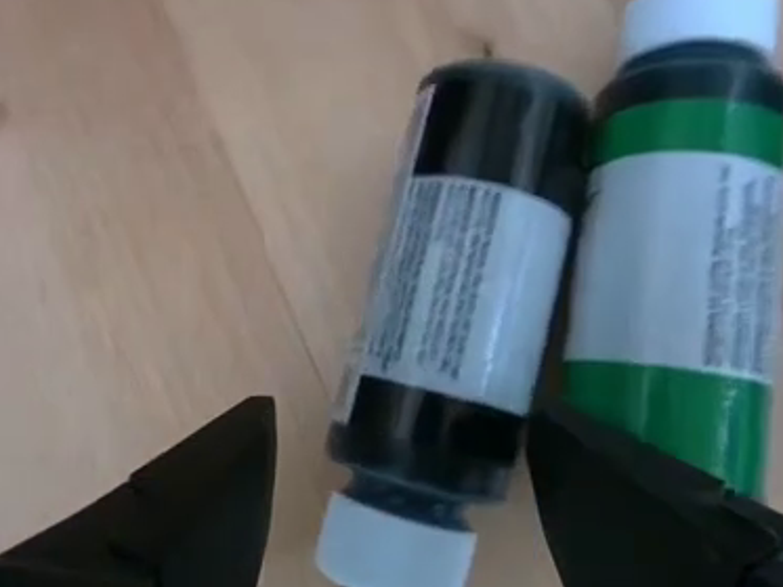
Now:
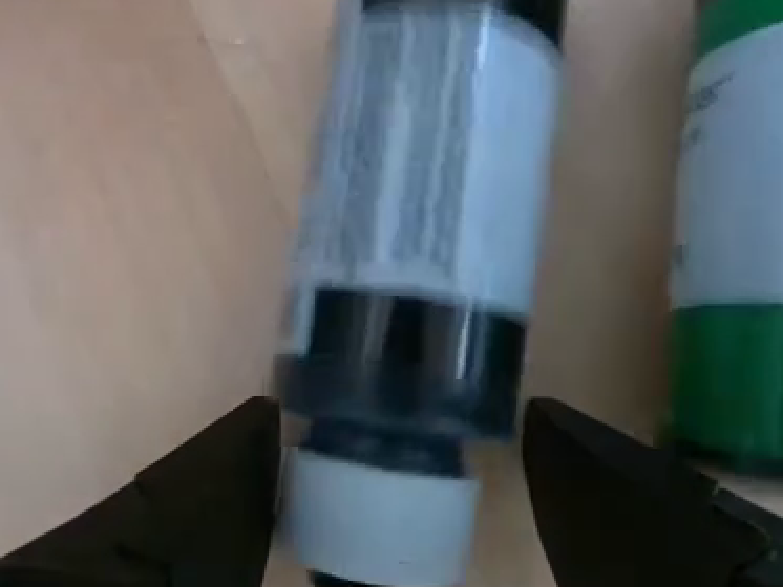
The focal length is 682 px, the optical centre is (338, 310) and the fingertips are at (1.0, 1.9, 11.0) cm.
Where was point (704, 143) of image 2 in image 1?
[586, 240]
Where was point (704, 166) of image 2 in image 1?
[585, 258]
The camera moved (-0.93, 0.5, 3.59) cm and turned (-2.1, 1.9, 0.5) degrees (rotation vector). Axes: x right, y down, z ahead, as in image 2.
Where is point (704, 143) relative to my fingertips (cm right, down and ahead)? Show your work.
Match in image 1: (586, 240)
Lens distortion: small
Without the rotation = (586, 240) rotated by (2.1, -1.9, -0.5) degrees = (561, 214)
Parallax in x = 561 - 704 = -143 px
Pixels from centre = 561 - 338 = 223 px
Depth = (focal length × move right - pixels from centre × move ahead) / parallax = (682 × (-0.93) - 223 × 3.59) / (-143) = (-634.26 - 800.57) / (-143) = -1434.83 / (-143) = 10.0 cm
Right of the camera = (x - centre x) × depth / focal length = (704 - 338) × 10.0 / 682 = 5.4 cm
Down from the camera = (y - centre y) × depth / focal length = (143 - 310) × 10.0 / 682 = -2.4 cm
From the fingertips = (right, down, depth) - fingertips = (5.4, -2.4, 10.0) - (1.0, 1.9, 11.0) = (4.4, -4.3, -1.0) cm
If I closed now, would that point be between the fingertips? no
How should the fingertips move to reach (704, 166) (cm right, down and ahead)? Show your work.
Match in image 1: (585, 258)
Lens distortion: small
Without the rotation = (585, 258) rotated by (2.1, -1.9, -0.5) degrees = (560, 231)
Parallax in x = 560 - 704 = -144 px
Pixels from centre = 560 - 338 = 222 px
Depth = (focal length × move right - pixels from centre × move ahead) / parallax = (682 × (-0.93) - 222 × 3.59) / (-144) = (-634.26 - 796.98) / (-144) = -1431.24 / (-144) = 9.9 cm
Right of the camera = (x - centre x) × depth / focal length = (704 - 338) × 9.9 / 682 = 5.3 cm
Down from the camera = (y - centre y) × depth / focal length = (166 - 310) × 9.9 / 682 = -2.1 cm
From the fingertips = (right, down, depth) - fingertips = (5.3, -2.1, 9.9) - (1.0, 1.9, 11.0) = (4.3, -4.0, -1.1) cm
If I closed now, would that point be between the fingertips? no
